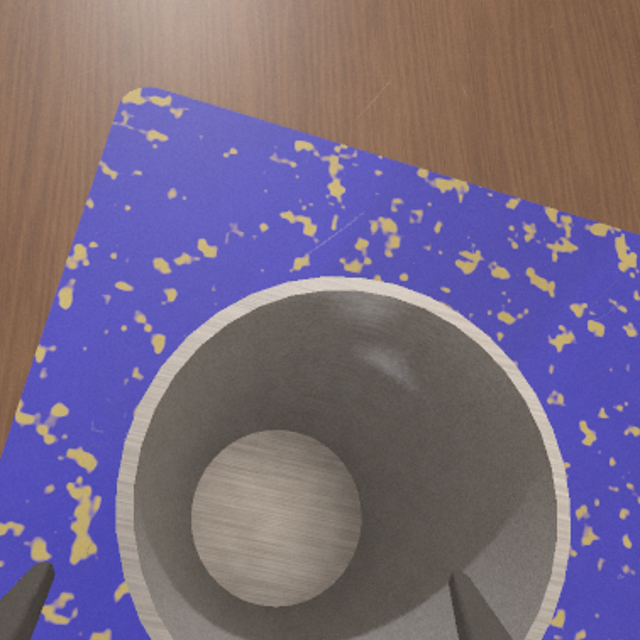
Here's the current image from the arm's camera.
Between the spot at (466, 188) and the cup located at (337, 512), the nearer to the camera turns out to be the cup located at (337, 512).
Measured from the camera, the spot at (185, 449) is 0.164 metres away.
Relative to the camera, the spot at (9, 253) sits at a depth of 0.225 metres.
The spot at (329, 315) appears at a camera distance of 0.146 metres.
The camera sees the spot at (491, 183) at a depth of 0.280 metres.
Looking through the camera, the spot at (583, 342) is about 0.264 metres away.
The segment joining the cup located at (337, 512) and the spot at (491, 183) has a length of 0.153 metres.
